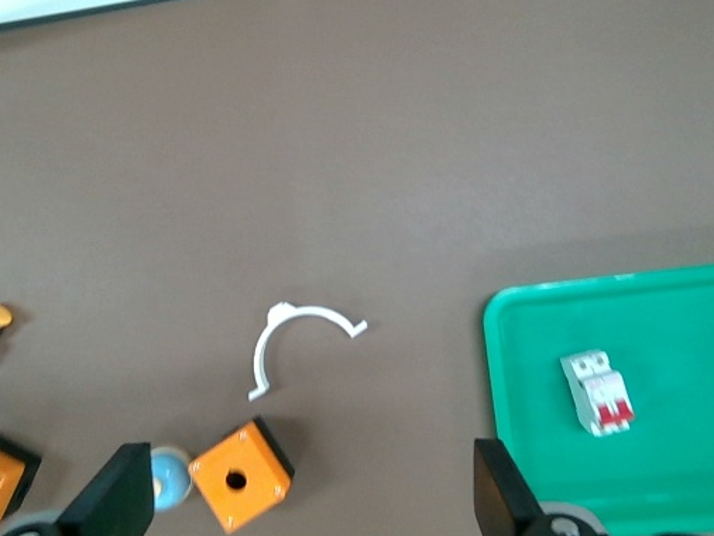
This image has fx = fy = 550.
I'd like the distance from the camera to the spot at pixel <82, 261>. 0.631 m.
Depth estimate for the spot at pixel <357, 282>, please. 0.608 m.
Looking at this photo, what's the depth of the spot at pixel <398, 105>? 0.606 m.
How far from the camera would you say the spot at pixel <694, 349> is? 0.579 m.
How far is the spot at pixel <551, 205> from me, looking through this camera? 0.594 m.
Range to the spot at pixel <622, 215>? 0.588 m.
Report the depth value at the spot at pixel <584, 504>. 0.582 m.
